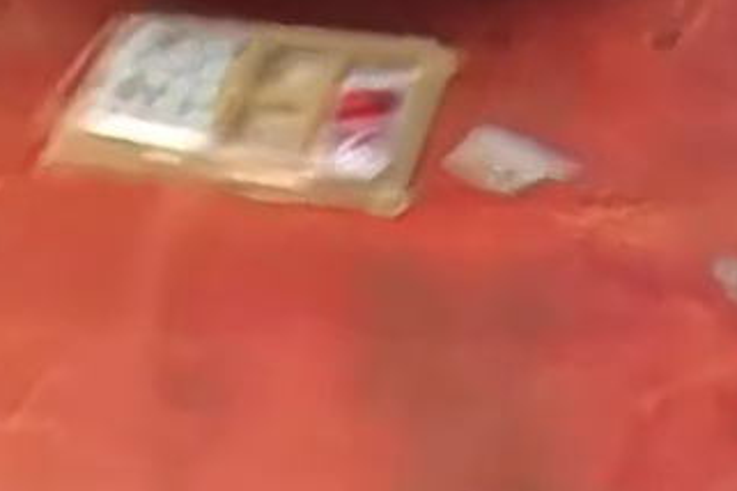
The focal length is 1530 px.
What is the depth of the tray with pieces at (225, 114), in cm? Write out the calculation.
Opposite edges: (72, 82), (429, 137)
Real size: about 13.3 cm
Apparent size = sqrt((429 - 72)^2 + (137 - 82)^2) = 361 px
Distance = focal length * real size / apparent size = 1530 * 13.3 / 361 = 56.4 cm
